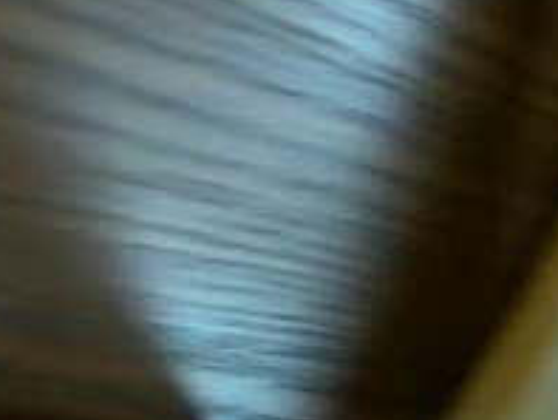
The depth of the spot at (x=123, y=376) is 8.0cm.
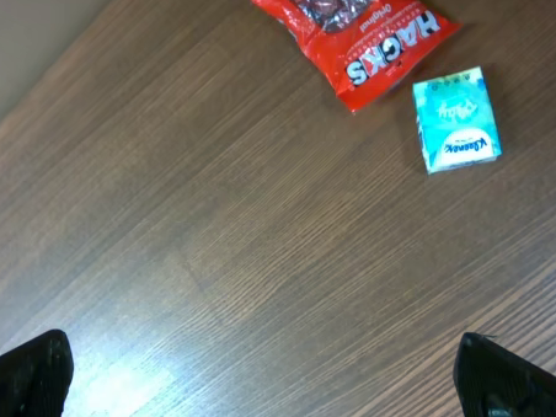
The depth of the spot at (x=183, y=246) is 40.1cm.
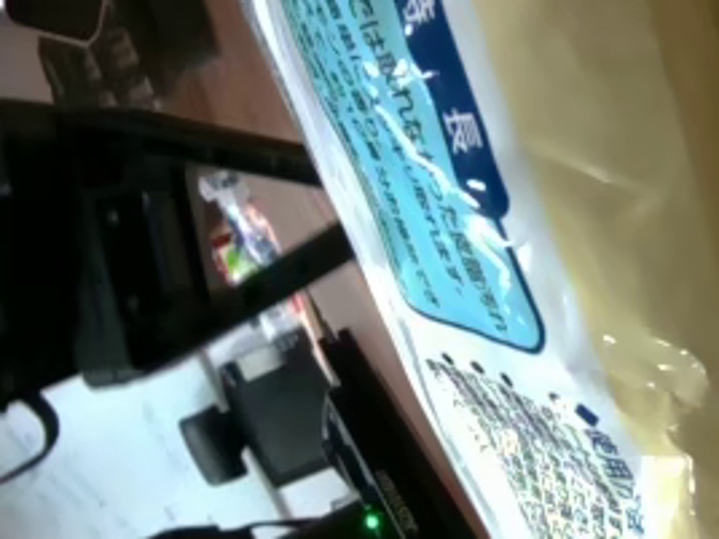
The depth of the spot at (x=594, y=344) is 7.6cm.
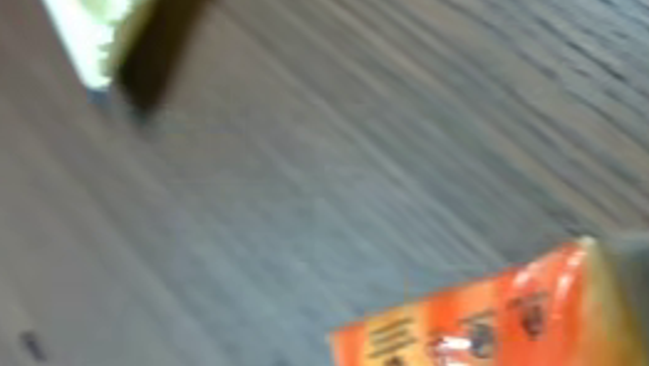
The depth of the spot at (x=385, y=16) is 15.6cm.
